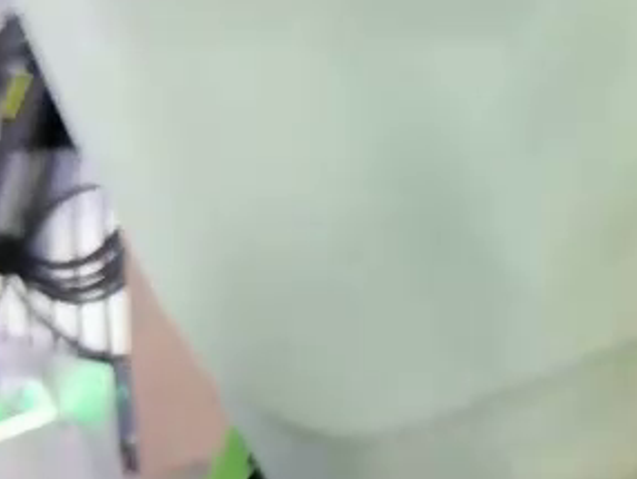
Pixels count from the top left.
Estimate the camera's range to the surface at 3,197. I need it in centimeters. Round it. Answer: Approx. 61 centimeters.
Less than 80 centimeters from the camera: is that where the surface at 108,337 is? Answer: Yes.
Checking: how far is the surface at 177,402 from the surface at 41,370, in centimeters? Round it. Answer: Approx. 27 centimeters.
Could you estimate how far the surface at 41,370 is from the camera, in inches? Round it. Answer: Approx. 26 inches.
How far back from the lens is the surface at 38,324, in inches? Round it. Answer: Approx. 26 inches.
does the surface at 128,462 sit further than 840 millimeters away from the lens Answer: No.
